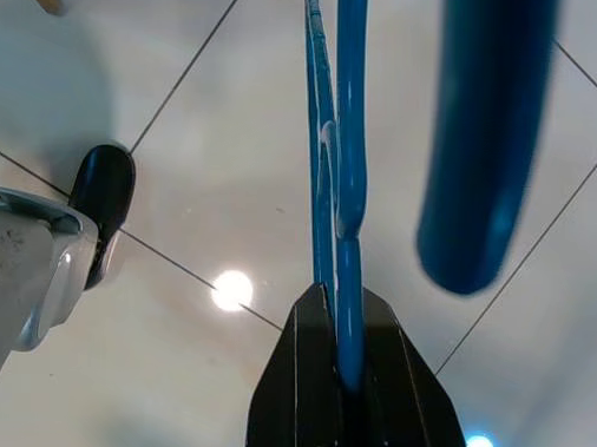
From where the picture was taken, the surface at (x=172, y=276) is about 644 mm away.
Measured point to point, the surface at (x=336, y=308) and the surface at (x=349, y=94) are 32 mm apart.
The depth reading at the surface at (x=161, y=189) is 623 mm.
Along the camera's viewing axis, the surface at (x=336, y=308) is 74 mm out.
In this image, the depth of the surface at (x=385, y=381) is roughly 71 mm.
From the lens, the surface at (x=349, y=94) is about 71 mm away.
